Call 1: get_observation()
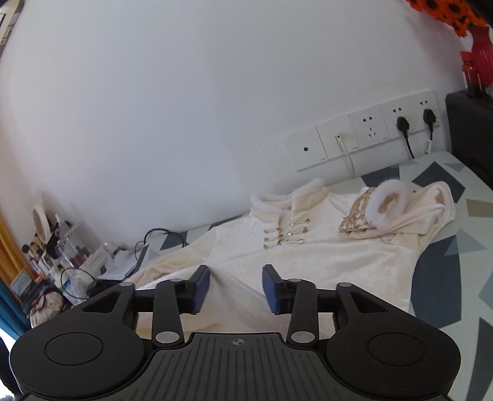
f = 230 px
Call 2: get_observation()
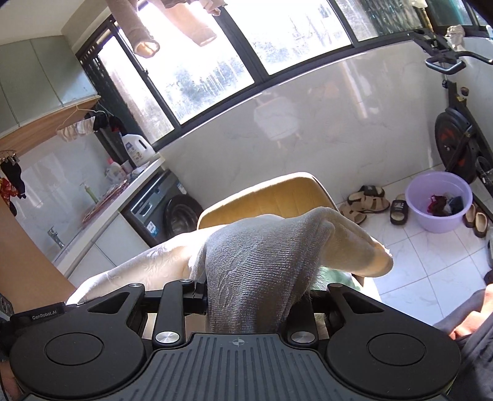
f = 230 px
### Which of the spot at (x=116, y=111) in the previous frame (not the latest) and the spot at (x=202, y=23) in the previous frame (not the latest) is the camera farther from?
The farther one is the spot at (x=116, y=111) in the previous frame (not the latest).

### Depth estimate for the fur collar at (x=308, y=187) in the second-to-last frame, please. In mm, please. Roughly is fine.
461 mm, roughly.

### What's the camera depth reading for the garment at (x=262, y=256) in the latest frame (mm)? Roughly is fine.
The garment at (x=262, y=256) in the latest frame sits about 84 mm away.

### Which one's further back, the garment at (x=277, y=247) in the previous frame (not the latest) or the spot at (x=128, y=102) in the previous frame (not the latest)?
The spot at (x=128, y=102) in the previous frame (not the latest) is further away.

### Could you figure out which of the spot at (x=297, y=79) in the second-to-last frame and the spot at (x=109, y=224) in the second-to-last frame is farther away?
Farther: the spot at (x=109, y=224) in the second-to-last frame

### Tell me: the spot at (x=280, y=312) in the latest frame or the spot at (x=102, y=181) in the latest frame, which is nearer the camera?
The spot at (x=280, y=312) in the latest frame, it seems.

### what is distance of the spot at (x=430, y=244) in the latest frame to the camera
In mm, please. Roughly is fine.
About 879 mm from the camera.

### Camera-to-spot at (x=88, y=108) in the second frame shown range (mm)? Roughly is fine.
Estimated at 1424 mm.

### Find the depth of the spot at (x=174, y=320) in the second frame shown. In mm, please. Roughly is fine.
Somewhere near 65 mm.

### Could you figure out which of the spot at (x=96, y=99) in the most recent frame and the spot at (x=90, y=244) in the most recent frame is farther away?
The spot at (x=96, y=99) in the most recent frame is farther.

